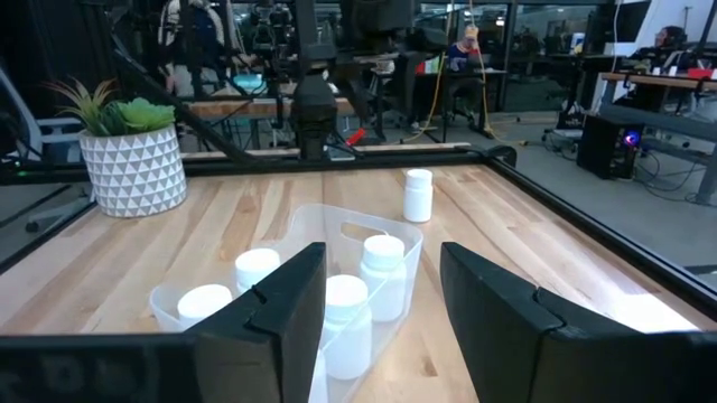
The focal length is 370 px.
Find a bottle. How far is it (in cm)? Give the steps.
Location: (347, 314)
Edge pixels: (347, 275), (347, 380)
Span in the image = 380 - 275 = 105 px
True span ~ 7.5 cm
Distance from the camera = focal length * true span / span in the image = 370 * 7.5 / 105 = 26.4 cm
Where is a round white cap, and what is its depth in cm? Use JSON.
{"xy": [384, 247], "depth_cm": 31.7}
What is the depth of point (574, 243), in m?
0.472
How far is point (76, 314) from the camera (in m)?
0.350
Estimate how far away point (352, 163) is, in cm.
75.8
